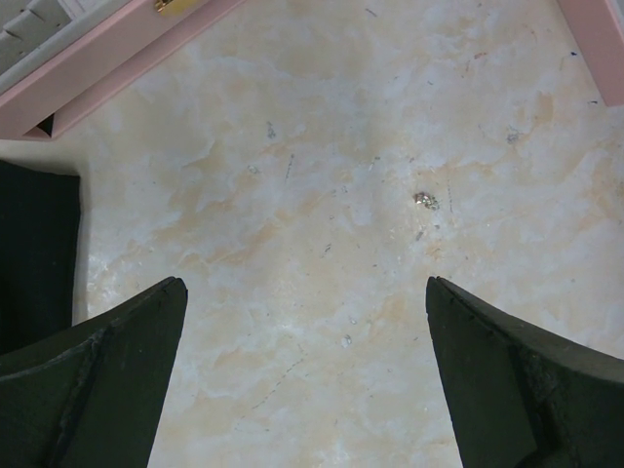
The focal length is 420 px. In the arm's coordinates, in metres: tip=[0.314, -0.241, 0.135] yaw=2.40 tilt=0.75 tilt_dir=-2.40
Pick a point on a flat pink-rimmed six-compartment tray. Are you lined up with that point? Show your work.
Flat pink-rimmed six-compartment tray: at (609, 58)
Going straight down, the gripper lands at: (289, 241)
Offset right in the picture ≈ 0.190 m
Offset up in the picture ≈ 0.111 m
Picture right, in the arm's axes = (cos(yaw), sin(yaw)) = (cos(2.40), sin(2.40)) = (-0.737, 0.675)
Picture up, in the arm's axes = (-sin(yaw), cos(yaw)) = (-0.675, -0.737)
Move = offset right × picture right + offset up × picture up = 0.190 × (-0.737, 0.675) + 0.111 × (-0.675, -0.737) = (-0.215, 0.046) m
New position = tip + move = (0.314, -0.241) + (-0.215, 0.046) = (0.099, -0.195) m
Length of the move = √((-0.215)² + 0.046²) = 0.220 m
Lined up (within 0.02 m)? 0.220 ≥ 0.02, so no
